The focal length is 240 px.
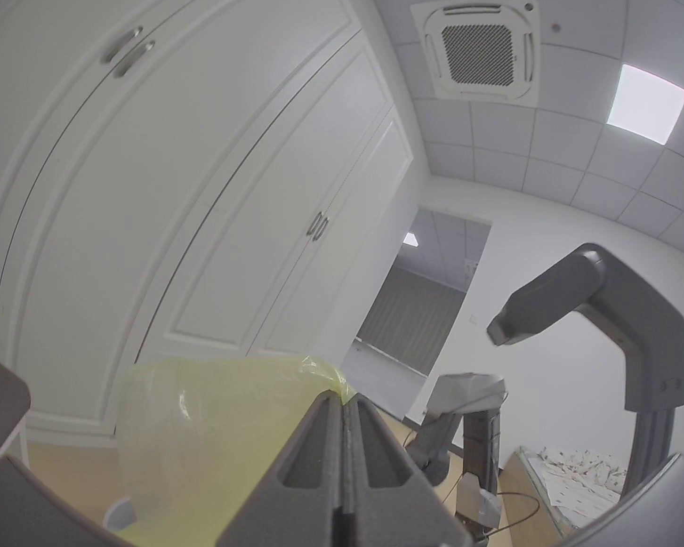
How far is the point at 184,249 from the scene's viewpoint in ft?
1.868

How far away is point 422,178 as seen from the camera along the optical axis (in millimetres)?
2943

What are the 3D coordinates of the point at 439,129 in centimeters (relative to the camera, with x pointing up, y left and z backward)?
(155.1, -105.9, -228.2)

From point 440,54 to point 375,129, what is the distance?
1.271m

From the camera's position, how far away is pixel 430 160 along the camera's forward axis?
285.4 cm

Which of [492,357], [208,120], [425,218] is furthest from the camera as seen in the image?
[425,218]

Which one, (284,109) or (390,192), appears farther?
(390,192)

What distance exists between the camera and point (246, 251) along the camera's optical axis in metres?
0.731

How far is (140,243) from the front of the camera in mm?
473

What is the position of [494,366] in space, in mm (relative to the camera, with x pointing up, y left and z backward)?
(-887, -1444, -2010)

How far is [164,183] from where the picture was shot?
472 mm

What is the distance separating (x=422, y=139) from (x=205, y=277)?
9.318 ft

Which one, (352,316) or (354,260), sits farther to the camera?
(352,316)

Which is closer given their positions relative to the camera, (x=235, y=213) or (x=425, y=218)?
(x=235, y=213)

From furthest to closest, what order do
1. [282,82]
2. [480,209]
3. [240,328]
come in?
[480,209] → [240,328] → [282,82]

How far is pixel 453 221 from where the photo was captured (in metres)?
3.736

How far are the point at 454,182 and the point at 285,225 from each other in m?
2.866

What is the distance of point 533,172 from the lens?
6.664 ft

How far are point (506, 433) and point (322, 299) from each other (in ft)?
7.127

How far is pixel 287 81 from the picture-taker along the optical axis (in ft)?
1.975

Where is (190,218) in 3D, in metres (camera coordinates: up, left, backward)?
(0.139, 0.389, -0.556)

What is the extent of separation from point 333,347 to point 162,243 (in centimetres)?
230.8

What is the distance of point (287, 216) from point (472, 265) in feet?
16.486
